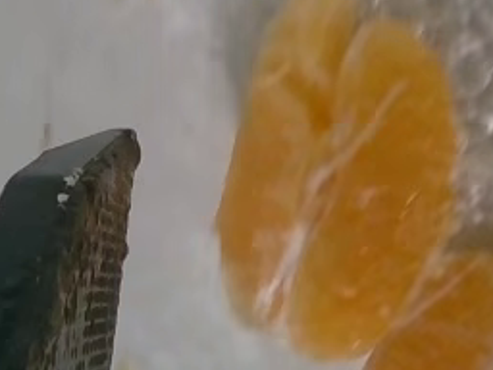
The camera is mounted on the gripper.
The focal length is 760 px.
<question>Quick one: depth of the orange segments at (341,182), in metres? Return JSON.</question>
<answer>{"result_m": 0.133}</answer>
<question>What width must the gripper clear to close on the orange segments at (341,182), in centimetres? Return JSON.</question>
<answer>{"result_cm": 4.2}</answer>
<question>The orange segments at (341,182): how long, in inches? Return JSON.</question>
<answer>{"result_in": 2.5}</answer>
